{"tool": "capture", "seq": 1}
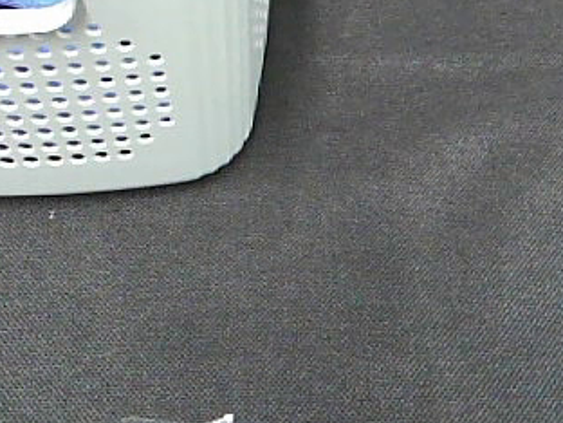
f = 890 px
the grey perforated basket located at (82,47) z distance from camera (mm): 324
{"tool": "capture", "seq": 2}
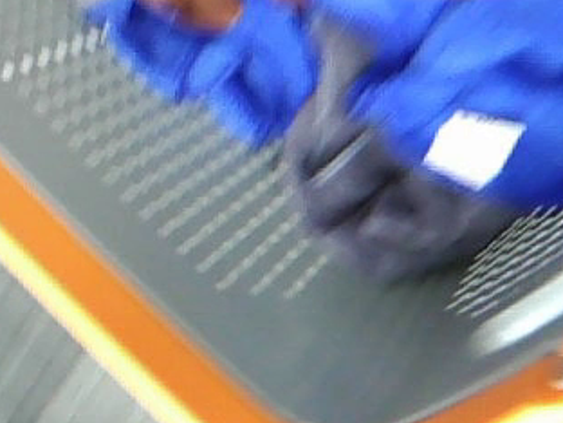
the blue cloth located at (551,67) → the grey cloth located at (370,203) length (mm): 105
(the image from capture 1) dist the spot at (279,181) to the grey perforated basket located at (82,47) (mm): 129
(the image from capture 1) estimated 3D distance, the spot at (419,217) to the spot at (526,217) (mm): 48
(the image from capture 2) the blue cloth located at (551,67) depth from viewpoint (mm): 320
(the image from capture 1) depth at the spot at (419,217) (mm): 410
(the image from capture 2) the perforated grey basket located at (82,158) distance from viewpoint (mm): 359
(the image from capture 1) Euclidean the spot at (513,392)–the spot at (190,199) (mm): 163
